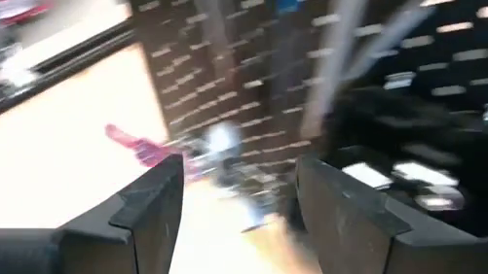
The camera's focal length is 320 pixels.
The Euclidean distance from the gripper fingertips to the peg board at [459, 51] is 13.8 cm.
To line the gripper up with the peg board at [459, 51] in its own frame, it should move 11.8 cm to the right and 2.8 cm up.
